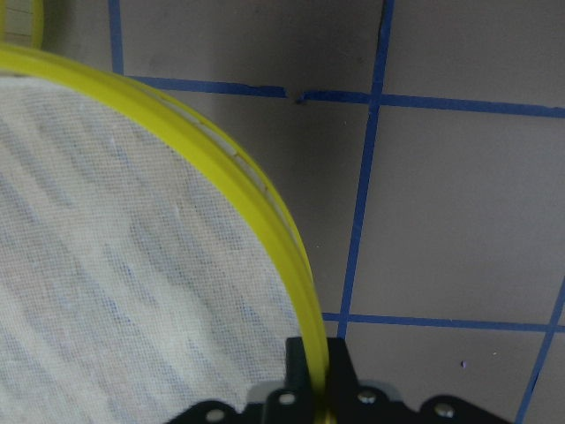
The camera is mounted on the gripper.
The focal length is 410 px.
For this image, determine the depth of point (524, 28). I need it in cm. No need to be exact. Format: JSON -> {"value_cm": 36}
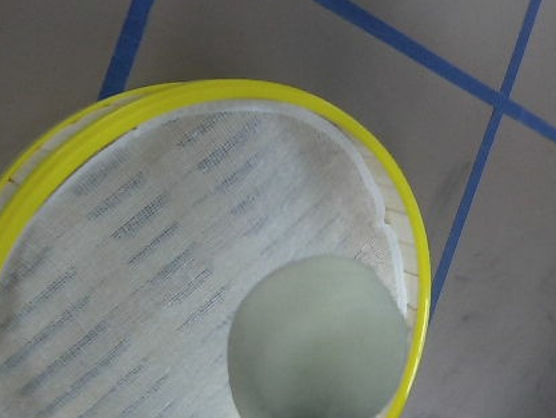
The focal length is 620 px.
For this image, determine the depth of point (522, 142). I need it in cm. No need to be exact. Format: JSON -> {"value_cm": 43}
